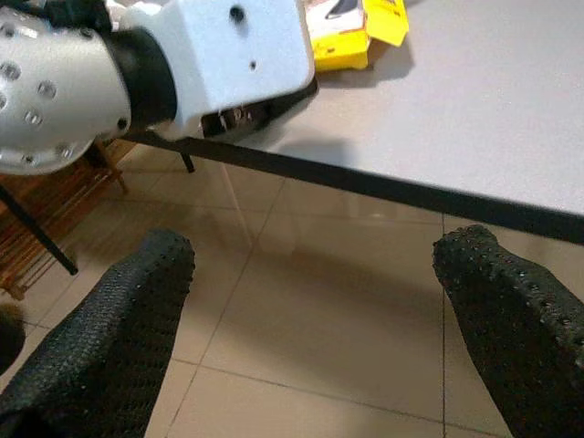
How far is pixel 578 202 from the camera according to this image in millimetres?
140

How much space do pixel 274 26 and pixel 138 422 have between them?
0.129m

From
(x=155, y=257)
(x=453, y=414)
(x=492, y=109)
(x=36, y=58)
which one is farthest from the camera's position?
(x=453, y=414)

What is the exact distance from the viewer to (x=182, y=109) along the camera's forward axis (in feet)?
0.547

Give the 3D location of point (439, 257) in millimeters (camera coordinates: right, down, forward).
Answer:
(38, 12, 96)

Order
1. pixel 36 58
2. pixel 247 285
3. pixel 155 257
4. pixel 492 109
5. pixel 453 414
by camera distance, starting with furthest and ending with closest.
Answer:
pixel 247 285 > pixel 453 414 > pixel 492 109 > pixel 36 58 > pixel 155 257

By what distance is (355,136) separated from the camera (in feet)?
0.658

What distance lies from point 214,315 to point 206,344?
7.7 centimetres

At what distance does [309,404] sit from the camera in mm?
759

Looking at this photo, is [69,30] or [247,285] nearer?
[69,30]

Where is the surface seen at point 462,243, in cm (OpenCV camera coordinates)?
(4.1, 0.7, 8.8)

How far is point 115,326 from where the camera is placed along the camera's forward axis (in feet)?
0.201

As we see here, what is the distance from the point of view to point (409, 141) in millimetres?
188

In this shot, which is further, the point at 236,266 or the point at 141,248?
the point at 236,266

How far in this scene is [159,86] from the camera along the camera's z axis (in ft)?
0.522

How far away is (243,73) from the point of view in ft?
0.477

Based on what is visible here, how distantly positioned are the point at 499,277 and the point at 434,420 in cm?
75.5

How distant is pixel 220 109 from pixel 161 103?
2.9 centimetres

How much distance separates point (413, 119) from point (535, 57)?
91mm

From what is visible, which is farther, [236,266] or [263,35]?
[236,266]

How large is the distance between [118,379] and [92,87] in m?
0.122

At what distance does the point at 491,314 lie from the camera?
0.249ft

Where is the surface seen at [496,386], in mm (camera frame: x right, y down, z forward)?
(42, 36, 75)
